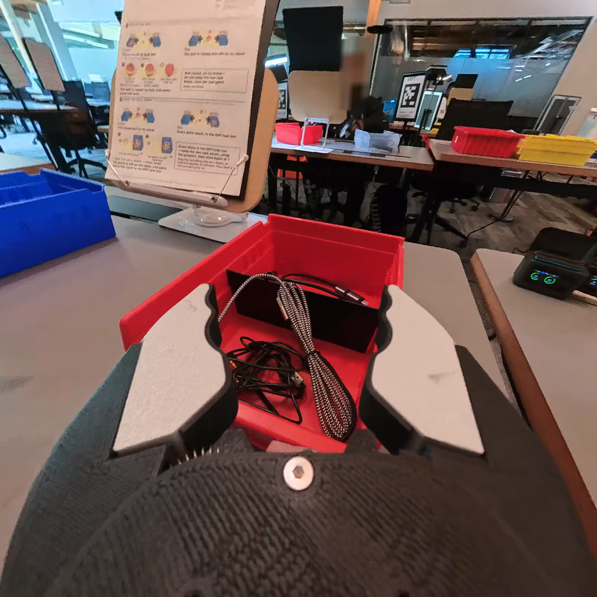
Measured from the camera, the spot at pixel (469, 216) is 289 cm away.
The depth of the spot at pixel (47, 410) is 24 cm.
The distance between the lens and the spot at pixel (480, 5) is 478 cm.
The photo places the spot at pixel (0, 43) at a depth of 189 cm.
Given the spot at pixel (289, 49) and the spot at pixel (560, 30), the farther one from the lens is the spot at pixel (560, 30).
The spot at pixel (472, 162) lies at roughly 129 cm from the camera.
